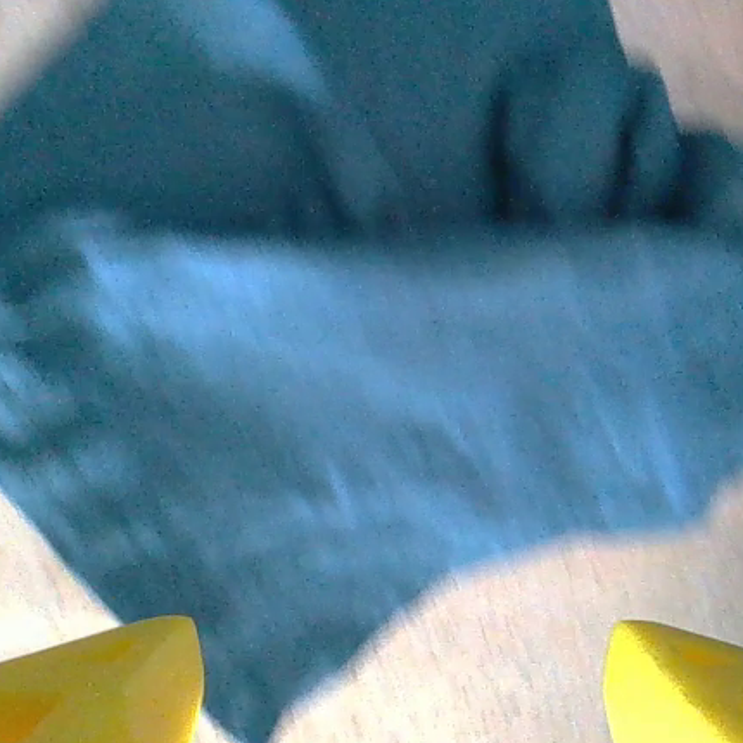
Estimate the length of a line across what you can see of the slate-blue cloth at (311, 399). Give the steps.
True span: about 25.8 cm
Edge pixels: (103, 598), (652, 74)
Span in pixels = sqrt((652 - 103)^2 + (598 - 74)^2) = 759 px
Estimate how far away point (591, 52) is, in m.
0.248
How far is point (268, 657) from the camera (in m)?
0.238
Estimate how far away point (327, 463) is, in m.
0.236
